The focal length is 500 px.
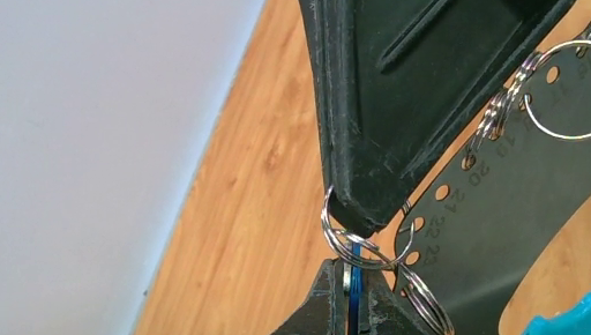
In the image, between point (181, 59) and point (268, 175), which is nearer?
point (268, 175)

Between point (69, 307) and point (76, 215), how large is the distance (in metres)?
0.120

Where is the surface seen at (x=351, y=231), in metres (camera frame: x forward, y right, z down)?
(0.117, 0.013, 0.015)

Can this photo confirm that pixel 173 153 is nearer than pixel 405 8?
No

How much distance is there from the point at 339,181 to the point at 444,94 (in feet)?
0.112

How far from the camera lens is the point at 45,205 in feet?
2.175

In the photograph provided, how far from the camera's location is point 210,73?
0.858 m

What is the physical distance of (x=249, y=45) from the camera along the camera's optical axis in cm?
87.8

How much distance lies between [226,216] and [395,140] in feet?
1.968

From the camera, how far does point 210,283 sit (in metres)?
0.652

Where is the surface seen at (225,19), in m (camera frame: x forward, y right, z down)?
(0.887, -0.113, -0.248)

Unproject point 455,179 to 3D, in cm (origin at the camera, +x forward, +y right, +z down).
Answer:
(13.2, 4.3, 0.3)

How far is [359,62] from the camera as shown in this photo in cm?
11.5

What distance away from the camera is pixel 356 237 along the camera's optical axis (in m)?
0.121

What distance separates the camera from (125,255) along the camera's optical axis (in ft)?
2.401

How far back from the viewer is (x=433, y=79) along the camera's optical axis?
0.388 ft

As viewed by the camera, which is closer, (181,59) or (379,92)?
(379,92)

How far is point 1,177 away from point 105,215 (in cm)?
13.2

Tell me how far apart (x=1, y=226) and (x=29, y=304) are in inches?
3.93

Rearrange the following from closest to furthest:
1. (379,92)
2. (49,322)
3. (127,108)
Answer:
1. (379,92)
2. (49,322)
3. (127,108)

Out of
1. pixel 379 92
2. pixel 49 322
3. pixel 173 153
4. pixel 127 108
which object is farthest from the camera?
pixel 173 153

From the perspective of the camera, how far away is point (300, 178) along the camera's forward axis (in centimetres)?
64.4

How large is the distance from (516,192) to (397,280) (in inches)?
1.74
